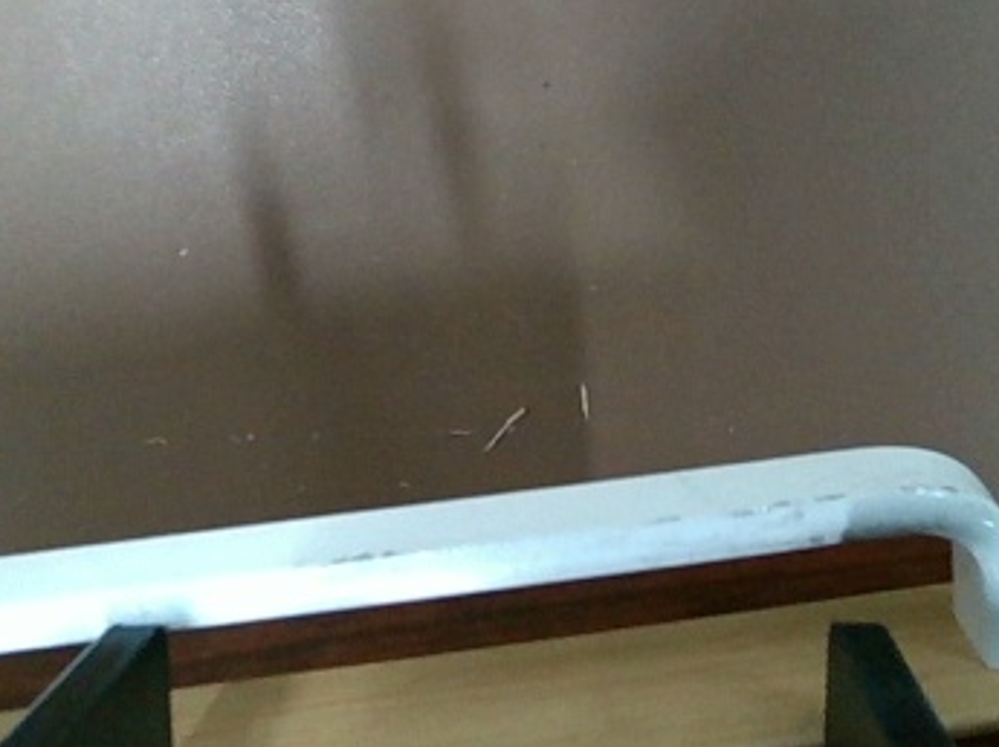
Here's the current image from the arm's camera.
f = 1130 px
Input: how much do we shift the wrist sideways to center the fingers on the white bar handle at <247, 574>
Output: Left by 3.3 centimeters.
